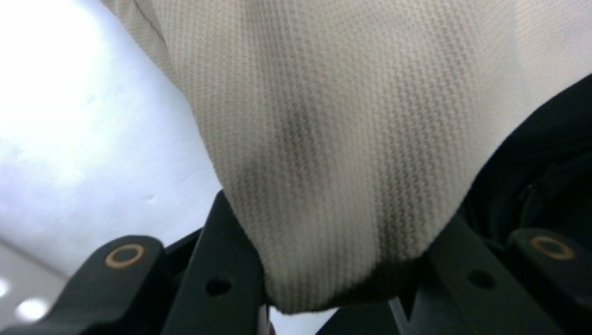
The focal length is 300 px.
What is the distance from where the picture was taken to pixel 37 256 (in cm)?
13.1

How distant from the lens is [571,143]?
0.264 m

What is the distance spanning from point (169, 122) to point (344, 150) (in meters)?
0.088

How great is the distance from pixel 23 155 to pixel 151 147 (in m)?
0.049

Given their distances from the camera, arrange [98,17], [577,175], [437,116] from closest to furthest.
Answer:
[437,116] < [98,17] < [577,175]

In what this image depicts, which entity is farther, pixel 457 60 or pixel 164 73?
pixel 164 73

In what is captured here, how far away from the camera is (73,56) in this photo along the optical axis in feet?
0.380

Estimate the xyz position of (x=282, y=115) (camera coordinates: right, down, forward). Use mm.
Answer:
(-3, -12, 71)

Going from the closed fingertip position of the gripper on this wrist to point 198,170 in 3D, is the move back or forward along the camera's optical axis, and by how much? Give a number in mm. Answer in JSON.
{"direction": "forward", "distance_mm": 27}

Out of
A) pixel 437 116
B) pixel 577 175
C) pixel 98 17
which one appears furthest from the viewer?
pixel 577 175

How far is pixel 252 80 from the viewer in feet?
0.241

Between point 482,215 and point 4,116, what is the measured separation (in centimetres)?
34.8

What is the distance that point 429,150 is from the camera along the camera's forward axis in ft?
0.224

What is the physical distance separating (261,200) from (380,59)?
4.4 centimetres

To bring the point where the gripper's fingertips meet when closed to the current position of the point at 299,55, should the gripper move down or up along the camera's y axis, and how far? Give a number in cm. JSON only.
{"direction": "up", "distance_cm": 2.1}

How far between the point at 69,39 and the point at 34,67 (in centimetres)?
1.7

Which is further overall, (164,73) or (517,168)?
(517,168)

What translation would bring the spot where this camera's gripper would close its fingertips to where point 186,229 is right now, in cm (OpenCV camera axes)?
(-5.6, 3.3, 3.3)

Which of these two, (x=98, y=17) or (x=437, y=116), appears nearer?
(x=437, y=116)

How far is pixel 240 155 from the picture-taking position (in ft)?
0.239

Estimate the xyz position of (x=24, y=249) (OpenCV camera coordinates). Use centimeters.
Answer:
(-11.7, 3.5, 12.9)

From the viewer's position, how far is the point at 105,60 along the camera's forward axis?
0.387 ft

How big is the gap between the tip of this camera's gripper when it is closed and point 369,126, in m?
0.039

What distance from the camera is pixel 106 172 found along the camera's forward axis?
0.420 ft

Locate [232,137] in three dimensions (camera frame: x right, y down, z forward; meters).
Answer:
(-0.015, -0.007, 0.073)

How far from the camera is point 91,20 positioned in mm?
114

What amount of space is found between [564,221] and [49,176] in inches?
14.00
